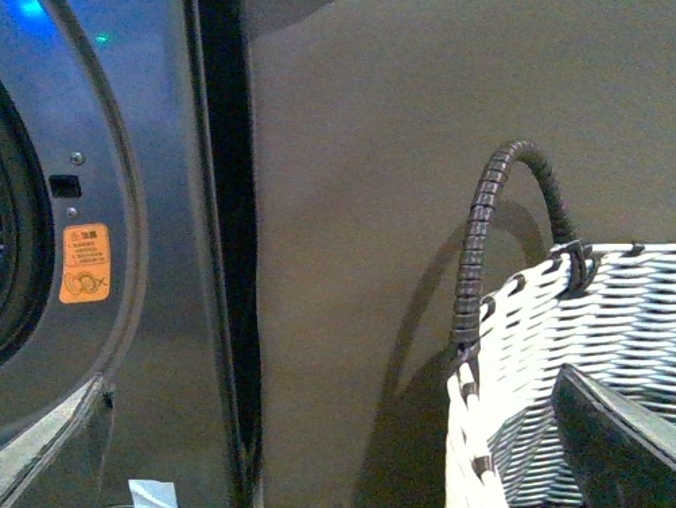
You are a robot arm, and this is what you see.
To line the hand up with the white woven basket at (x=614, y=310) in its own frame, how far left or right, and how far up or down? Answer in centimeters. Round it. 22 cm to the right; 14 cm down.
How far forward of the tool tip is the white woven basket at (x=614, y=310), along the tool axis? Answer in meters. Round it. 0.22 m.
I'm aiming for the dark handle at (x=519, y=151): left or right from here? Right.
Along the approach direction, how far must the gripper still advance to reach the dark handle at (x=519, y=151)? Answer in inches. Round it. 7 in.
